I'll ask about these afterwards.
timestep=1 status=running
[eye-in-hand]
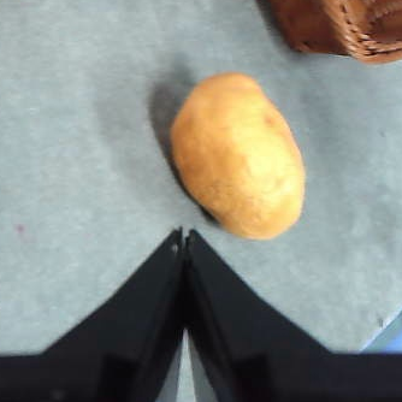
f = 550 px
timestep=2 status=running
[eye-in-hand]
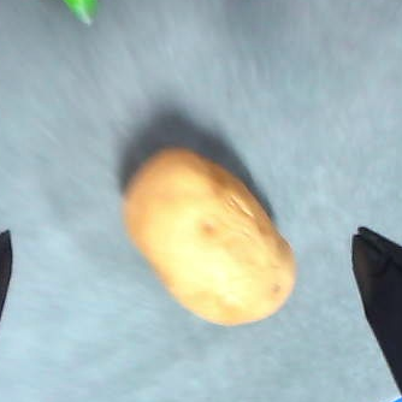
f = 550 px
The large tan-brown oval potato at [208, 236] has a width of 55 mm.
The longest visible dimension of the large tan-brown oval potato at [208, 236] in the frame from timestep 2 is 91 mm.
